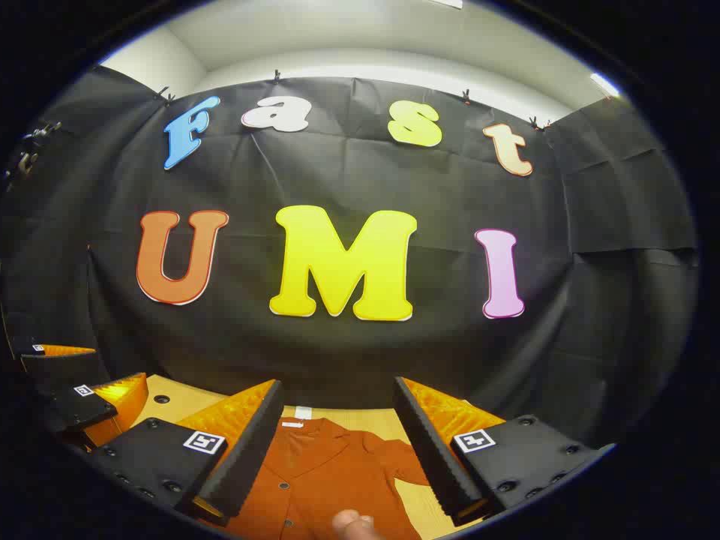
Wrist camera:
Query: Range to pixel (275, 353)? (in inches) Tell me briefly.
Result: The distance from the camera to pixel (275, 353) is 21.5 in.
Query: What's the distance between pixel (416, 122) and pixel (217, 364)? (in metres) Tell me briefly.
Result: The distance of pixel (416, 122) from pixel (217, 364) is about 1.095 m.
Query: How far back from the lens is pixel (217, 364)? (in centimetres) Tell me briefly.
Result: In this image, the depth of pixel (217, 364) is roughly 54.0 cm.
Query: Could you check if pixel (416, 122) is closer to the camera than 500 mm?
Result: no
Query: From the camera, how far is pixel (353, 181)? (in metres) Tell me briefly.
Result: Pixel (353, 181) sits 0.622 m from the camera.
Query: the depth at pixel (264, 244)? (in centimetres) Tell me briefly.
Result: The camera sees pixel (264, 244) at a depth of 55.8 cm.
